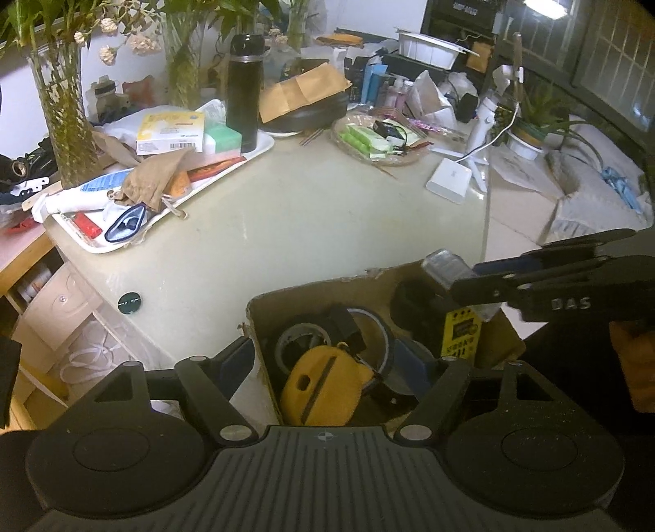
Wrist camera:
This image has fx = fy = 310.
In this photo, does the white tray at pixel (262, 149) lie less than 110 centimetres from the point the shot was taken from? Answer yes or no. Yes
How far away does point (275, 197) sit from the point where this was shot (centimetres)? Around 47.3 centimetres
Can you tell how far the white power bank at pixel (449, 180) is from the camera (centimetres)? Around 56.5 centimetres
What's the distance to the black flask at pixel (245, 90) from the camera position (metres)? Around 0.464 metres
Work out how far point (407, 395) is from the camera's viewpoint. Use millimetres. Around 238 millimetres
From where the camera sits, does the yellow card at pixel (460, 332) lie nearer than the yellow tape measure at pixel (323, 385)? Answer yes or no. No
